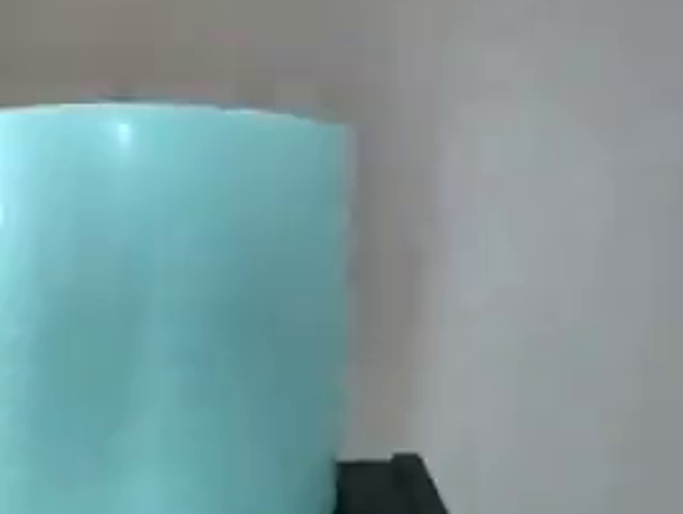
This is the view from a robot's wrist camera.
Next, the distance between pixel x=360, y=310 and pixel x=408, y=26. I need it in inches.

~3.6 inches.

I'd like the distance from the camera to pixel x=307, y=31. I need it in inches.

~12.2 inches.

how far is pixel x=325, y=110 from pixel x=481, y=234 in real life
I need it in inches.

~2.5 inches.

Distance of pixel x=325, y=110 from the lens? I need it in inches.

~12.3 inches.

What's the 3D distance pixel x=307, y=31 to pixel x=411, y=444? I need it in inches.

~5.3 inches.

Camera distance of pixel x=578, y=287? I need it in inches.

~12.5 inches.

